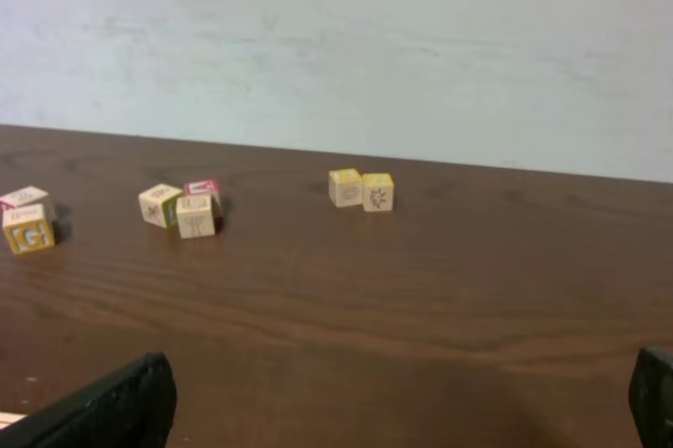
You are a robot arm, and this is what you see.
**Question:** Say whether the whitish block at [192, 206] is less than 10 inches from the pincer tips. Write 1 for yes and 0 for no.
**Answer:** 0

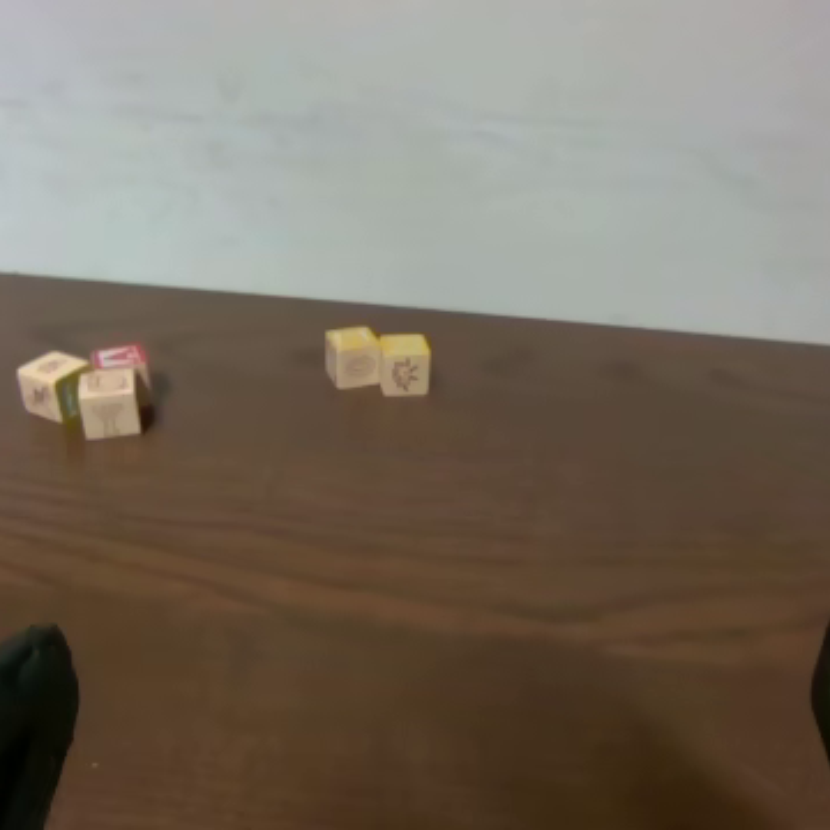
**Question:** Say whether the block at [49, 376] is less than 30 inches from the pincer tips. Write 1 for yes and 0 for no.
**Answer:** 1

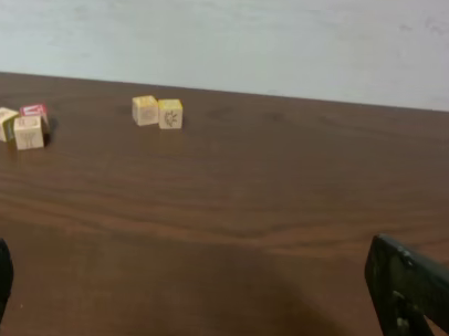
**Question:** Say whether the whitish block at [28, 123] is less than 10 inches from the pincer tips. Write 1 for yes and 0 for no.
**Answer:** 0

